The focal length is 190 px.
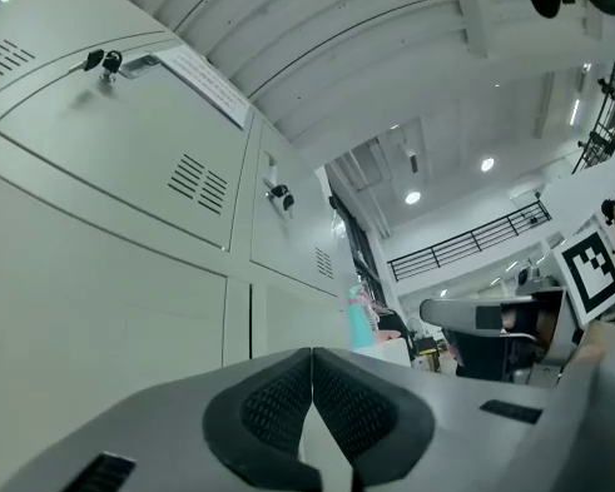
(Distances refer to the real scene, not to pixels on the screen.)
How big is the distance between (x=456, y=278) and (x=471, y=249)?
1244mm

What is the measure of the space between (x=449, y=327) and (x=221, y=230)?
0.817 ft

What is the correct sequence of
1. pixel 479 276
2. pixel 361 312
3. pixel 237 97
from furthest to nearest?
pixel 479 276 > pixel 361 312 > pixel 237 97

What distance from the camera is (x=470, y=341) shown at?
0.138 m

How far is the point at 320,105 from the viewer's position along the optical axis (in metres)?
1.341

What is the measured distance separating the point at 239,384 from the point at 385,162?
5780 mm

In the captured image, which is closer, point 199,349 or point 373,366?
point 373,366

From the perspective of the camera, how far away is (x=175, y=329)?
0.122m

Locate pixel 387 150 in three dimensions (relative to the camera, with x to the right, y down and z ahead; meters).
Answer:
(2.109, -2.552, 4.547)

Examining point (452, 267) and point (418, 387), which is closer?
point (418, 387)

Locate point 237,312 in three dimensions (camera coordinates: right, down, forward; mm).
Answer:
(-72, 67, 179)

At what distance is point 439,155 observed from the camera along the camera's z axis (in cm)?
461.0

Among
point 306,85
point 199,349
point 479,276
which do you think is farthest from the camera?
point 479,276

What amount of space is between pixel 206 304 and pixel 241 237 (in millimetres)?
97

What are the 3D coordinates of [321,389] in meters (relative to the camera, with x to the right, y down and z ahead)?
(0.008, 0.081, 0.090)

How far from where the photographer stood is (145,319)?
0.349 ft

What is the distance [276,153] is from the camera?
43.0 cm

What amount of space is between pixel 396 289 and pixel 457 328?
23.590 feet

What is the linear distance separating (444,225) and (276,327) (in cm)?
798.6

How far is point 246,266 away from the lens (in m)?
0.216

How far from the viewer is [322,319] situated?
12.35 inches

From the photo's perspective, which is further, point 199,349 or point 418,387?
point 199,349

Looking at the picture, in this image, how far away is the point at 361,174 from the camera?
492.8 centimetres
